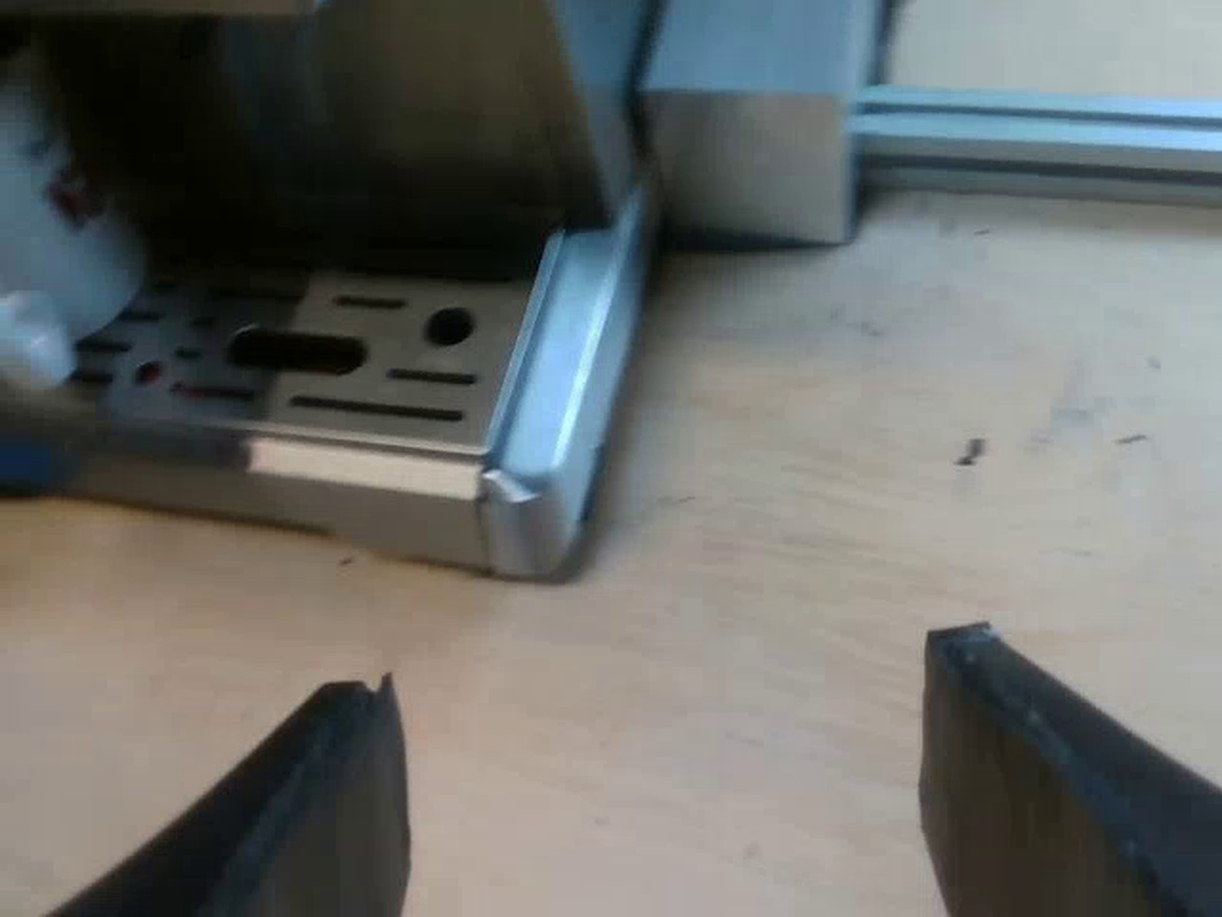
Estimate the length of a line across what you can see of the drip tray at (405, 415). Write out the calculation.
Real size ≈ 21.3 cm
Opposite edges: (67, 476), (620, 376)
Size in the image = sqrt((620 - 67)^2 + (476 - 376)^2) = 562 px
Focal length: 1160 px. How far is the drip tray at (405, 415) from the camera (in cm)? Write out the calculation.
Distance = focal length * real size / size in the image = 1160 * 21.3 / 562 = 44.0 cm
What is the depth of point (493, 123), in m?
0.415
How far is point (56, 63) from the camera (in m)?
0.419
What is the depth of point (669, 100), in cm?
44.4
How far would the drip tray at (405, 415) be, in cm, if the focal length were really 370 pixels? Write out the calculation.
Distance = focal length * real size / size in the image = 370 * 21.3 / 562 = 14.0 cm
